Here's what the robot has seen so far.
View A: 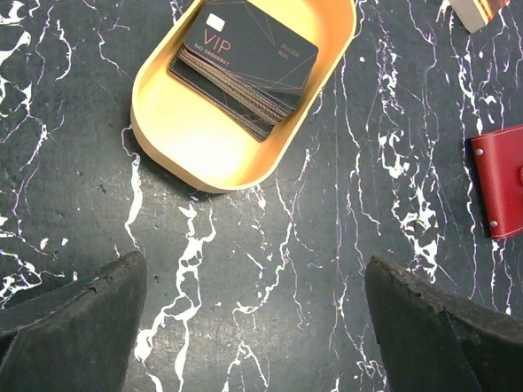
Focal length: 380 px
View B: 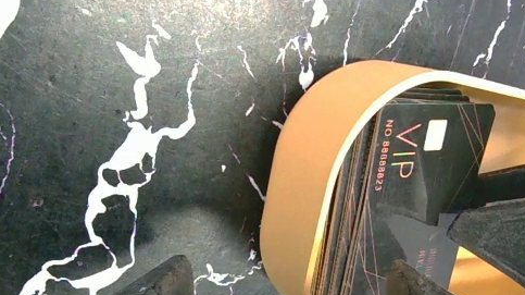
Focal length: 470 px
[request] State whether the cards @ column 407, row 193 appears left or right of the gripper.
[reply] right
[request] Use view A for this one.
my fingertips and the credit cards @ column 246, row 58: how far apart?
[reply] 16.7 centimetres
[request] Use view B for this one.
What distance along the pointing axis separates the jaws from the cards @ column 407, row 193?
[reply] 3.1 centimetres
